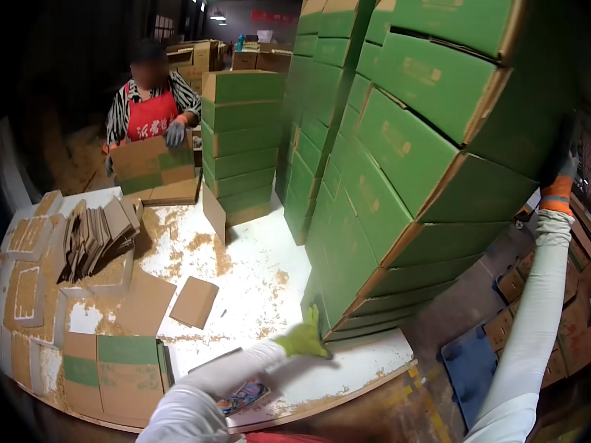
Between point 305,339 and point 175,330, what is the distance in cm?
47.6

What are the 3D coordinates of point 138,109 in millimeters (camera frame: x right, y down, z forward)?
(-857, -587, 888)

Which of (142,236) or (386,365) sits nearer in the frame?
(386,365)

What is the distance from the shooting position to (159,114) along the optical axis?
0.96 m

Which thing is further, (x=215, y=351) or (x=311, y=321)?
(x=215, y=351)

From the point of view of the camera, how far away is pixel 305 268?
898mm

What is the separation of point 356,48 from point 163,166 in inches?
39.06

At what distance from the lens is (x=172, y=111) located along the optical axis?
1003 mm

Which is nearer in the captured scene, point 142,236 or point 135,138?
point 142,236

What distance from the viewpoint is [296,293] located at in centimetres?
80.6

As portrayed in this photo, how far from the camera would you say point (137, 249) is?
2.626 feet

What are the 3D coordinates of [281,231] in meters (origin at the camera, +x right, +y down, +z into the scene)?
(-0.066, 0.044, 1.032)

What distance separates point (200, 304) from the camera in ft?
2.31

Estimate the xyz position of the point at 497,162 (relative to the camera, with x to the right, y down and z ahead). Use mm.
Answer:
(191, -56, 145)

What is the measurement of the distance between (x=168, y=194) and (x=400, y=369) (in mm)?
1264

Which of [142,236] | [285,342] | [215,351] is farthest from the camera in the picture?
[142,236]

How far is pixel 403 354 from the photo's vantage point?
66.4 cm

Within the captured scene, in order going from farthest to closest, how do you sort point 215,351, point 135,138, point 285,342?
point 135,138 > point 215,351 > point 285,342

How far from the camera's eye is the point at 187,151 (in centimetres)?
100.2

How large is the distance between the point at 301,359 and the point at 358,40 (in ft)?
3.00

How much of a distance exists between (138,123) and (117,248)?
0.69 m

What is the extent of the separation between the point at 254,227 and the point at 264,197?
0.15 meters

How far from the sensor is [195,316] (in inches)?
26.21
